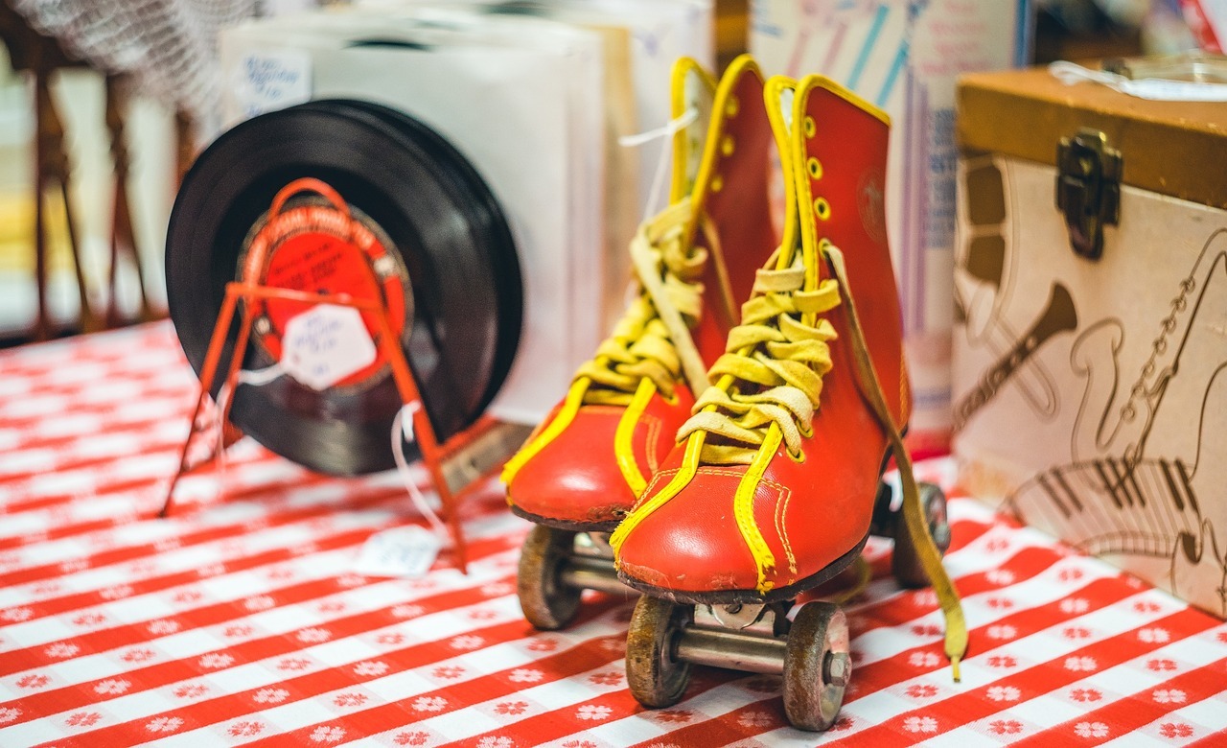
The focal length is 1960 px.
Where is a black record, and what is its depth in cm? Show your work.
Location: (416, 233)
Edge pixels: (243, 123), (464, 425)
Span in the image = √((464 − 243)² + (425 − 123)²) = 374 px
Physical span ≈ 17.8 cm
Depth = focal length × physical span / span in the image = 1960 × 17.8 / 374 = 93.3 cm
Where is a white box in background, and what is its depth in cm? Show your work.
Location: (490, 123)
Edge pixels: (346, 12), (618, 289)
Span in the image = √((618 − 346)² + (289 − 12)²) = 388 px
Physical span ≈ 18.9 cm
Depth = focal length × physical span / span in the image = 1960 × 18.9 / 388 = 95.5 cm
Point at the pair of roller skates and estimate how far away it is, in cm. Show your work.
Location: (740, 410)
Edge pixels: (676, 700), (794, 81)
Span in the image = √((794 − 676)² + (700 − 81)²) = 630 px
Physical span ≈ 25.9 cm
Depth = focal length × physical span / span in the image = 1960 × 25.9 / 630 = 80.6 cm
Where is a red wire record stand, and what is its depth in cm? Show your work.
Location: (383, 342)
Edge pixels: (236, 280), (475, 486)
Span in the image = √((475 − 236)² + (486 − 280)²) = 316 px
Physical span ≈ 14.9 cm
Depth = focal length × physical span / span in the image = 1960 × 14.9 / 316 = 92.4 cm
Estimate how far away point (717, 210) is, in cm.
87.2
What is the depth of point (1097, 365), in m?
0.90
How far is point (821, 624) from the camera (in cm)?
76.2
